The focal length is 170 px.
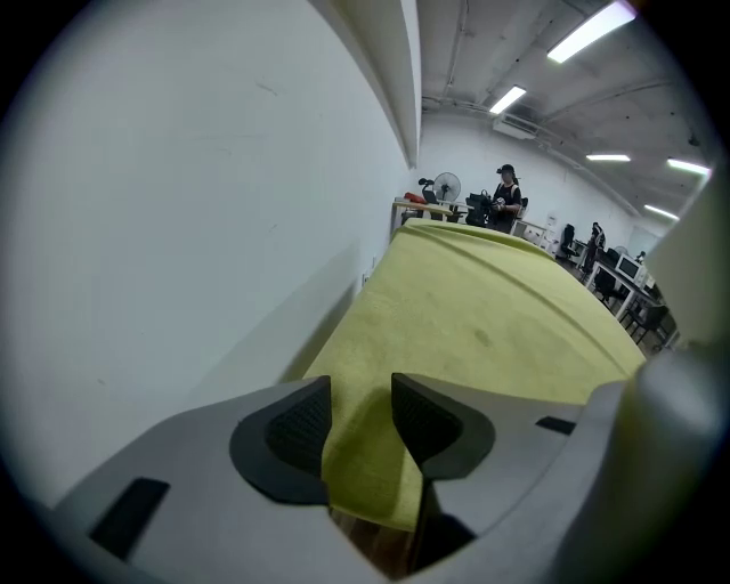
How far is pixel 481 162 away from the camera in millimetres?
3266

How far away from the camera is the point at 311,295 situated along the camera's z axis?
46.7 cm

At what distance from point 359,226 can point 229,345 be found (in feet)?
2.301

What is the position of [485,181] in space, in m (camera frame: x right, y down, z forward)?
(3.183, -2.847, 3.451)

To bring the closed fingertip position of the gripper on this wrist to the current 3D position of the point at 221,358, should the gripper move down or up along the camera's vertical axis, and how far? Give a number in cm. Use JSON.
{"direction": "down", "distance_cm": 4.9}

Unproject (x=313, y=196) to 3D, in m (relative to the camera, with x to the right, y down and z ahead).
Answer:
(-0.116, -0.218, 0.358)

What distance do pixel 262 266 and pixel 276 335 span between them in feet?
0.518

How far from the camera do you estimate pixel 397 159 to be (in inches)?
58.29

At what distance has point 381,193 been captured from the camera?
1.093 metres

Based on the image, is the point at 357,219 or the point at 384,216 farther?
the point at 384,216

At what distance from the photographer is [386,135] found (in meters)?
0.859

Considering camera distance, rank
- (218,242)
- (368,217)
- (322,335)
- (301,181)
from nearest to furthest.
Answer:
1. (218,242)
2. (301,181)
3. (322,335)
4. (368,217)

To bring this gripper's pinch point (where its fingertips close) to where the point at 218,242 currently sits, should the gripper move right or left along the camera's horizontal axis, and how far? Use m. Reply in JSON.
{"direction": "left", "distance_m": 0.191}

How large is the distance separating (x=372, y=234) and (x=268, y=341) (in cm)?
92.1

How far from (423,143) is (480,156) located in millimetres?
1537

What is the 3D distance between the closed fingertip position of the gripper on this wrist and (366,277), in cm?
104.3

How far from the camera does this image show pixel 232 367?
0.224 meters

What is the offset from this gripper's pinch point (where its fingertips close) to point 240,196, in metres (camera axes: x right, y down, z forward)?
(-0.176, -0.181, 0.075)

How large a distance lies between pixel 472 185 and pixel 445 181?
0.788 metres

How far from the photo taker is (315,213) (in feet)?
1.277

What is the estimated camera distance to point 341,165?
1.467 feet

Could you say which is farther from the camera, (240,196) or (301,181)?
(301,181)

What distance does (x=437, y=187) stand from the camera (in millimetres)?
3770

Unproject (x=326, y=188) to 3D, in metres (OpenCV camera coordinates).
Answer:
(-0.097, -0.270, 0.407)

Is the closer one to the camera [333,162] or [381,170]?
[333,162]

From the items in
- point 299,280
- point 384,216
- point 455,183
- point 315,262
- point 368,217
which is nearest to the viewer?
point 299,280

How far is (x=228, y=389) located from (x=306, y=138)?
1.595 feet
